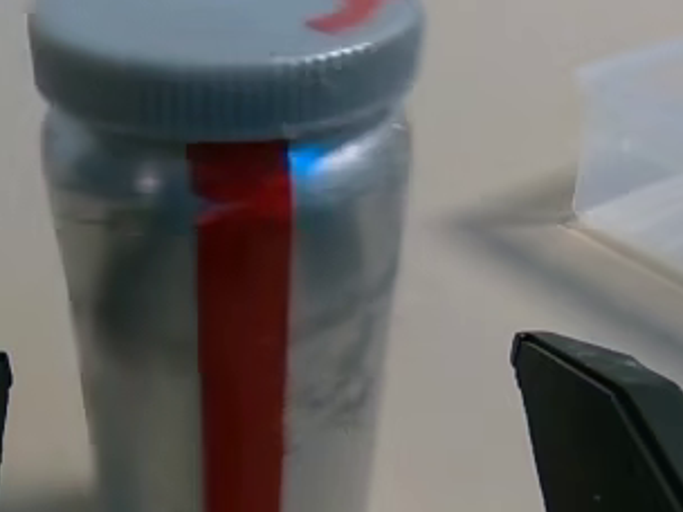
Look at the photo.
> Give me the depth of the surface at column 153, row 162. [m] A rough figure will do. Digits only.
0.11
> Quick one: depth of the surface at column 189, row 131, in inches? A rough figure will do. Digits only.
4
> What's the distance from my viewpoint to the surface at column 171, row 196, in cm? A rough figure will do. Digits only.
11
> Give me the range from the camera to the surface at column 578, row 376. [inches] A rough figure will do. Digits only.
4
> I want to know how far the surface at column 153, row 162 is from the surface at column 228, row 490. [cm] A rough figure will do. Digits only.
6
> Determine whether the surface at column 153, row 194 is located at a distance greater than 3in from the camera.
yes
